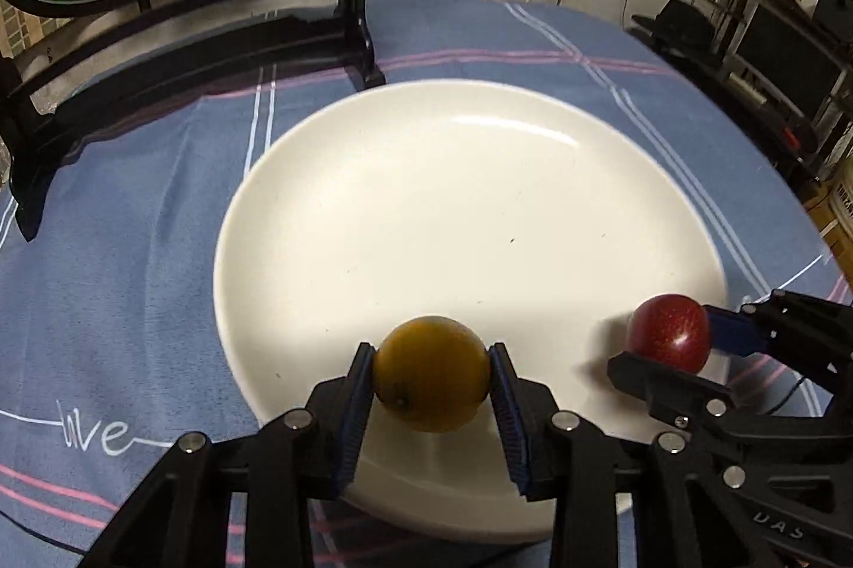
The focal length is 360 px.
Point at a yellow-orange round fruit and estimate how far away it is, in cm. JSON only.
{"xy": [431, 365], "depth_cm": 10.1}
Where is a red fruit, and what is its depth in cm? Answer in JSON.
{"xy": [667, 330], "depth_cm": 11.3}
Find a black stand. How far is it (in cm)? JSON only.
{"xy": [300, 45], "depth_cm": 24.9}
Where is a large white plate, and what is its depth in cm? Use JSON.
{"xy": [494, 208], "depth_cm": 19.9}
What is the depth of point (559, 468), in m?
0.065
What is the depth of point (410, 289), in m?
0.167
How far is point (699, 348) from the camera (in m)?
0.108
